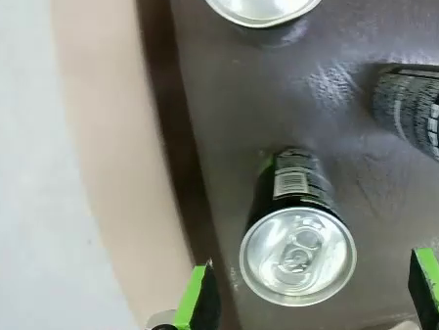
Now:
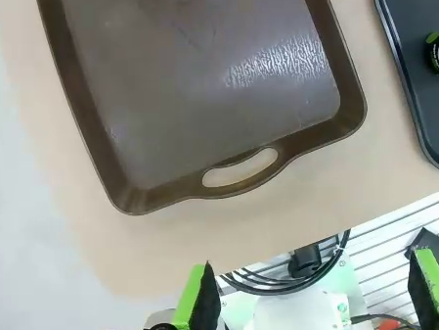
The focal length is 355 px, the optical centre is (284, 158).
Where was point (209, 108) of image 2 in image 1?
[366, 280]
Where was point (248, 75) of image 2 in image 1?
hidden
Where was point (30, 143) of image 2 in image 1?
[106, 259]
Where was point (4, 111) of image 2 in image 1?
[66, 207]
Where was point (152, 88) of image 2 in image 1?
hidden
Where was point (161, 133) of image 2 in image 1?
hidden
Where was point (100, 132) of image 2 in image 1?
[220, 283]
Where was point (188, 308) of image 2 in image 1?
on the gripper
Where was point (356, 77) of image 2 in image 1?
out of view
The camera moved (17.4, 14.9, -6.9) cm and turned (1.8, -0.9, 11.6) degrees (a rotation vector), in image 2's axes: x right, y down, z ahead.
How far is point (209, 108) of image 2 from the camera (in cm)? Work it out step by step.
Same point in image 1: (366, 280)
Lens distortion: too large to triangulate
Depth: about 35.6 cm
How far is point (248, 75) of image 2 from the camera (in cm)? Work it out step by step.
Same point in image 1: hidden, so can't triangulate
Depth: about 35.1 cm
